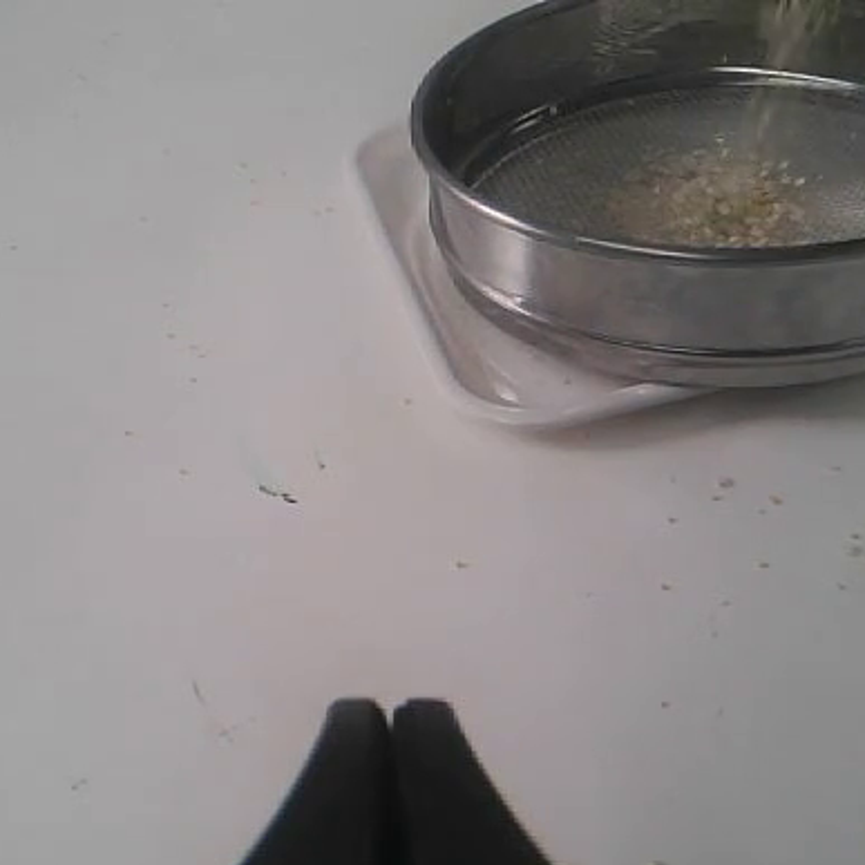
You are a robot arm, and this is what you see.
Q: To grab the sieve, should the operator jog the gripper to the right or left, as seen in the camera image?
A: Right.
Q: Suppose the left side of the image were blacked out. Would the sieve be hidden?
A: No.
